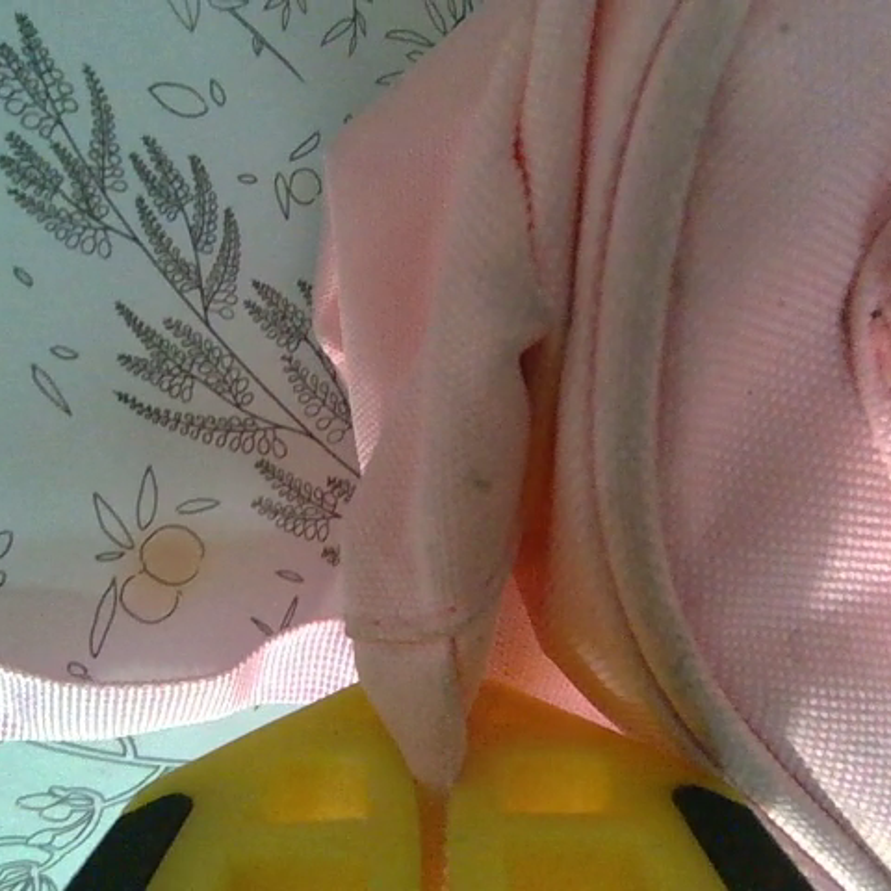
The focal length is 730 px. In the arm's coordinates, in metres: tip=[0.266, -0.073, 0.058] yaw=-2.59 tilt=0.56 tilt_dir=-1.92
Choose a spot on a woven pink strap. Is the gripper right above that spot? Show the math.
Woven pink strap: at (43, 697)
Spot straight below the gripper: (321, 605)
Gap right in the picture ≈ -0.047 m
Gap up in the picture ≈ -0.008 m
Picture right, in the arm's axes = (cos(yaw), sin(yaw)) = (cos(-2.59), sin(-2.59)) = (-0.852, -0.524)
Picture up, in the arm's axes = (-sin(yaw), cos(yaw)) = (0.524, -0.852)
Move = gap right * picture right + gap up * picture up = -0.047 * (-0.852, -0.524) + (-0.008) * (0.524, -0.852) = (0.036, 0.031) m
Target = tip + move = (0.266, -0.073) + (0.036, 0.031) = (0.302, -0.042) m
Distance to move = sqrt(0.036^2 + 0.031^2) = 0.048 m
Lined up (within 0.02 m)? 0.048 >= 0.02, so no
